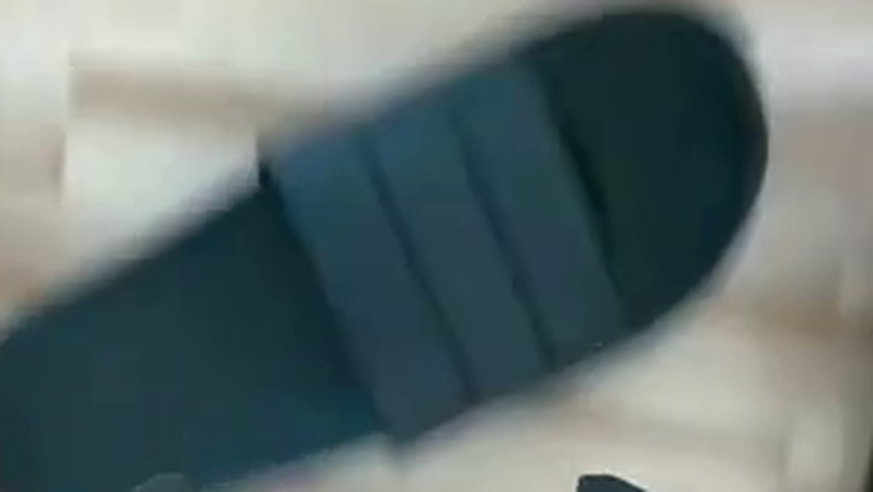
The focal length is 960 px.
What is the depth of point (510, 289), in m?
0.26
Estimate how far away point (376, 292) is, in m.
0.25
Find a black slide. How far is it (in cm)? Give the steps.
Location: (481, 228)
Edge pixels: (306, 137), (431, 428)
Apparent span = √((431 − 306)² + (428 − 137)²) = 317 px
Real span ≈ 8.5 cm
Depth = focal length × real span ÷ apparent span = 960 × 8.5 ÷ 317 = 25.7 cm
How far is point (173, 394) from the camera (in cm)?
30.5
